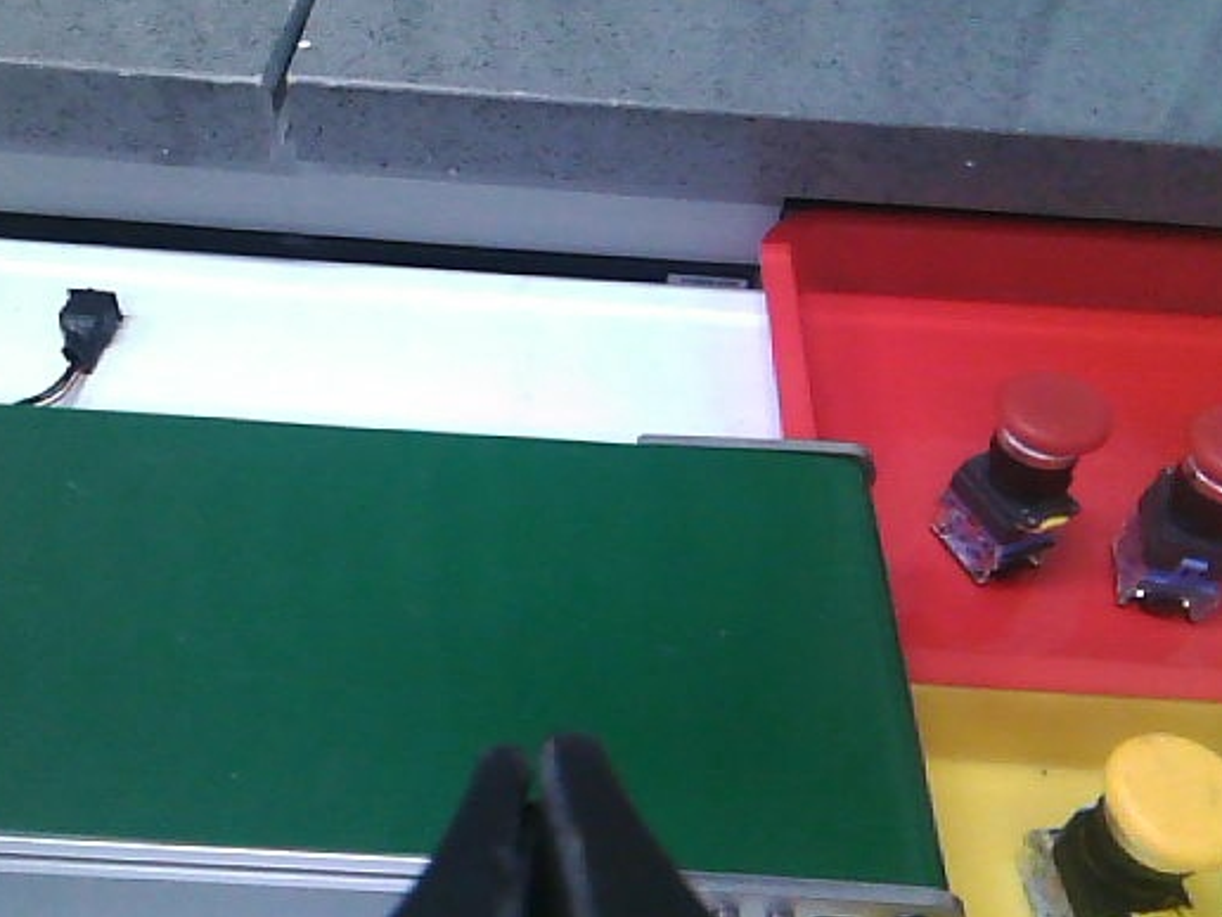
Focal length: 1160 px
Quick check: how far is the red button @ 1052,413 from the red tray @ 905,316? Roughly is fine. Answer: 6 inches
Does the red button @ 1052,413 measure wider than 0.7 inches across? Yes or no? Answer: yes
Can you see whether the red button @ 1052,413 or the yellow button @ 1180,813 is farther from the camera? Answer: the red button
